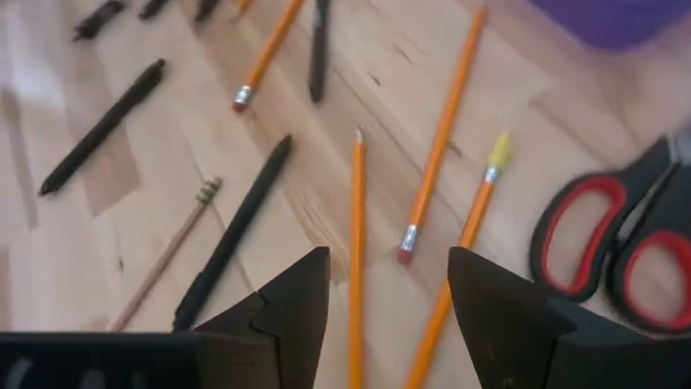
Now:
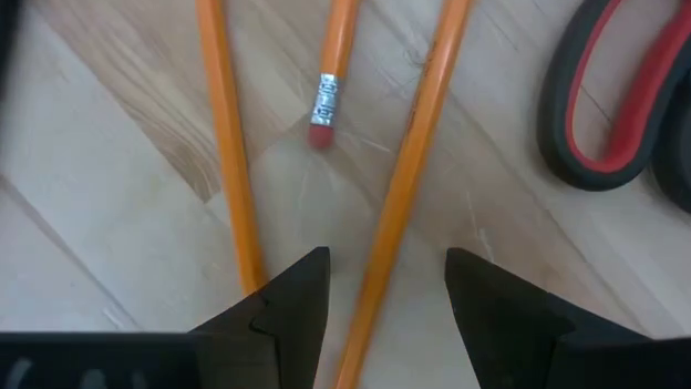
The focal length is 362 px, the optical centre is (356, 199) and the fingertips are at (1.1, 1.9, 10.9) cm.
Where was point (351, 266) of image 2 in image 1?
[413, 340]
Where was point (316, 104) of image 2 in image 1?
[404, 240]
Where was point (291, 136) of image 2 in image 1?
[389, 256]
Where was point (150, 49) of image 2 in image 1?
[324, 205]
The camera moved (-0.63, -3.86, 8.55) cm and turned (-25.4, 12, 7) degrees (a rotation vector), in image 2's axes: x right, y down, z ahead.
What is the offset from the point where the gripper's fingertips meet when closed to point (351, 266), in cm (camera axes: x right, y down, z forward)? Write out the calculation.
Same point in image 1: (413, 340)
Lens distortion: small
With the camera's turn undone = (413, 340) rotated by (25.4, -12, -7) degrees = (340, 169)
Shift in y = 169 - 266 = -97 px
Pixels from centre = 169 - 199 = -30 px
Depth = (focal length × move down - pixels from centre × move ahead) / shift = (362 × (-3.86) - (-30) × 8.55) / (-97) = (-1397.32 - (-256.5)) / (-97) = -1140.82 / (-97) = 11.8 cm
Right of the camera = (x - centre x) × depth / focal length = (351 - 356) × 11.8 / 362 = -0.2 cm
Down from the camera = (y - centre y) × depth / focal length = (266 - 199) × 11.8 / 362 = 2.2 cm
Offset = (right, down, depth) - fingertips = (-0.2, 2.2, 11.8) - (1.1, 1.9, 10.9) = (-1.3, 0.3, 0.9) cm
Between the fingers? maybe
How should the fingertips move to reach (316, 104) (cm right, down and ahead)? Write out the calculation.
Same point in image 1: (404, 240)
Lens distortion: small
With the camera's turn undone = (404, 240) rotated by (25.4, -12, -7) degrees = (322, 73)
Shift in y = 73 - 104 = -31 px
Pixels from centre = 73 - 199 = -126 px
Depth = (focal length × move down - pixels from centre × move ahead) / shift = (362 × (-3.86) - (-126) × 8.55) / (-31) = (-1397.32 - (-1077.3)) / (-31) = -320.02 / (-31) = 10.3 cm
Right of the camera = (x - centre x) × depth / focal length = (316 - 356) × 10.3 / 362 = -1.1 cm
Down from the camera = (y - centre y) × depth / focal length = (104 - 199) × 10.3 / 362 = -2.7 cm
Offset = (right, down, depth) - fingertips = (-1.1, -2.7, 10.3) - (1.1, 1.9, 10.9) = (-2.2, -4.6, -0.6) cm
Between the fingers? no
